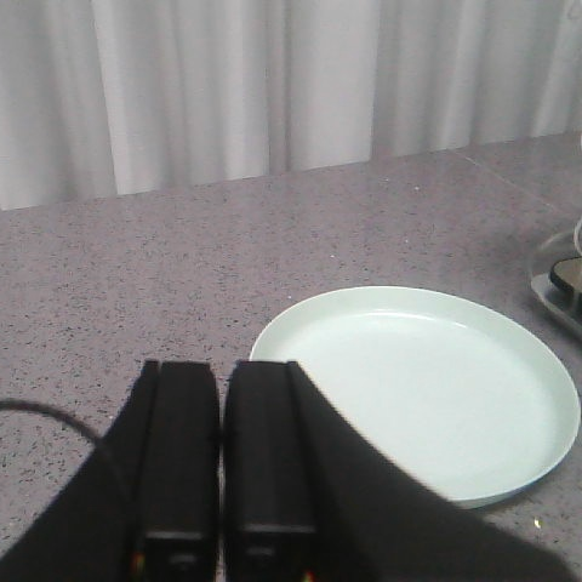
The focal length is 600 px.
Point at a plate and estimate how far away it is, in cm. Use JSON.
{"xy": [458, 394], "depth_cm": 36.1}
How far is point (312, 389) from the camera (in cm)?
10.4
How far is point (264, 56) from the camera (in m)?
0.645
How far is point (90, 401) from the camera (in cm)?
37.5
